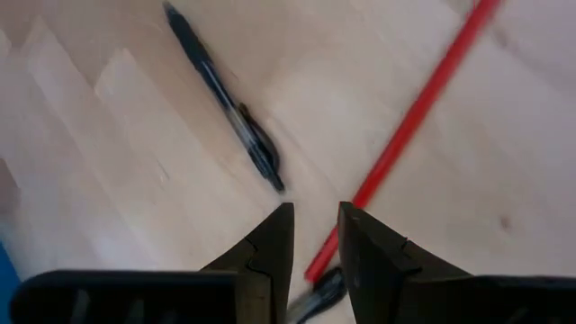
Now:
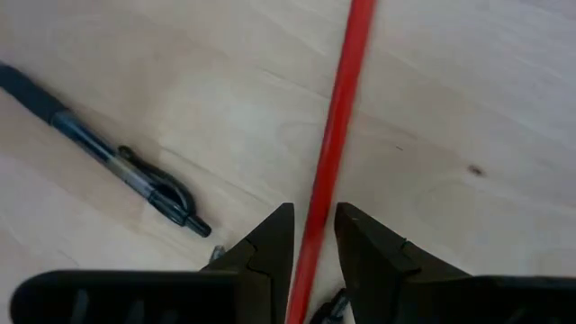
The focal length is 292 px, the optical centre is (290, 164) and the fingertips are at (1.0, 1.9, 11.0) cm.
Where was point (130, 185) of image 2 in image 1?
[238, 134]
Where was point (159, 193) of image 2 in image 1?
[258, 148]
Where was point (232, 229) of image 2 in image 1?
[299, 193]
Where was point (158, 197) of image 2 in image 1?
[256, 150]
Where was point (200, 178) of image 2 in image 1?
[290, 147]
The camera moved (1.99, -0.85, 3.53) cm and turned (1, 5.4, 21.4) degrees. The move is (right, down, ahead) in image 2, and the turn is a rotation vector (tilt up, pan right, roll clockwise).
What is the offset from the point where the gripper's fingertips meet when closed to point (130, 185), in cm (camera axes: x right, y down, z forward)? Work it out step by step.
In image 1: (238, 134)
Lens distortion: small
Without the rotation = (238, 134) rotated by (-1, -5.4, -21.4) degrees = (203, 165)
Disparity in x = 203 - 130 = 73 px
Pixels from centre = 203 - 290 = -87 px
Depth = (focal length × move right - pixels from centre × move ahead) / disparity = (292 × 1.99 - (-87) × 3.53) / 73 = (581.08 - (-307.11)) / 73 = 888.19 / 73 = 12.2 cm
Right of the camera = (x - centre x) × depth / focal length = (130 - 290) × 12.2 / 292 = -6.7 cm
Down from the camera = (y - centre y) × depth / focal length = (185 - 164) × 12.2 / 292 = 0.9 cm
From the fingertips = (right, down, depth) - fingertips = (-6.7, 0.9, 12.2) - (1.0, 1.9, 11.0) = (-7.7, -1.0, 1.2) cm
If I closed now, would that point be between the fingertips? no
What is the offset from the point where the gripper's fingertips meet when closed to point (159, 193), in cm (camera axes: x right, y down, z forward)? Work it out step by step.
In image 1: (258, 148)
Lens distortion: small
Without the rotation = (258, 148) rotated by (-1, -5.4, -21.4) degrees = (228, 171)
Disparity in x = 228 - 159 = 69 px
Pixels from centre = 228 - 290 = -62 px
Depth = (focal length × move right - pixels from centre × move ahead) / disparity = (292 × 1.99 - (-62) × 3.53) / 69 = (581.08 - (-218.86)) / 69 = 799.94 / 69 = 11.6 cm
Right of the camera = (x - centre x) × depth / focal length = (159 - 290) × 11.6 / 292 = -5.2 cm
Down from the camera = (y - centre y) × depth / focal length = (193 - 164) × 11.6 / 292 = 1.2 cm
From the fingertips = (right, down, depth) - fingertips = (-5.2, 1.2, 11.6) - (1.0, 1.9, 11.0) = (-6.2, -0.7, 0.6) cm
If I closed now, would that point be between the fingertips? no
